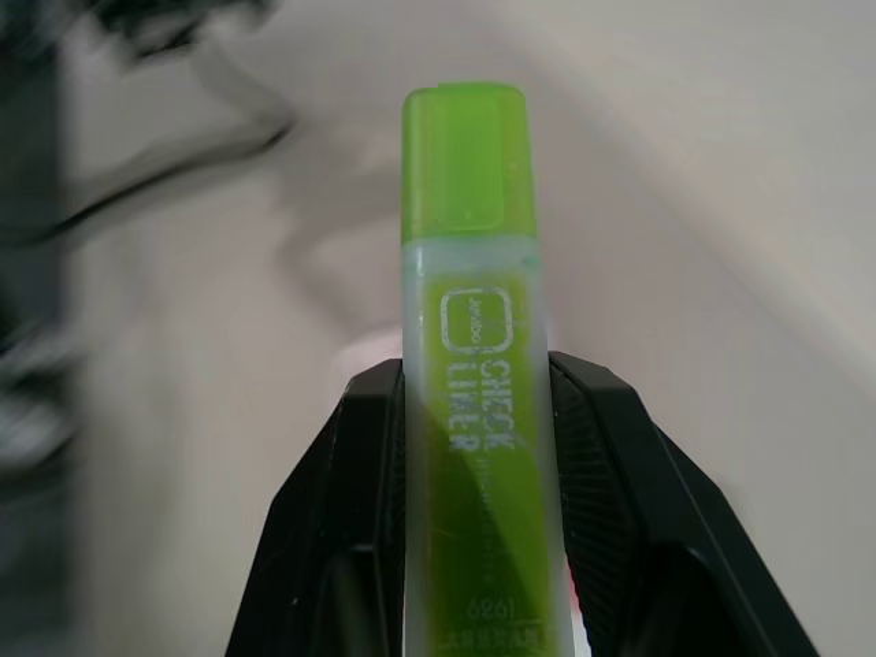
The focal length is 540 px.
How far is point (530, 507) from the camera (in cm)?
8.0
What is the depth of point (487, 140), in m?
0.099
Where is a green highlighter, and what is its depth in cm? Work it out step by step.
Position in the image: (472, 397)
Edge pixels: (404, 370), (546, 369)
Span in pixels = √((546 - 404)² + (370 - 369)²) = 142 px
Physical span ≈ 2.3 cm
Distance = focal length · physical span / span in pixels = 540 · 2.3 / 142 = 8.7 cm
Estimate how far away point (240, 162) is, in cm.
35.5
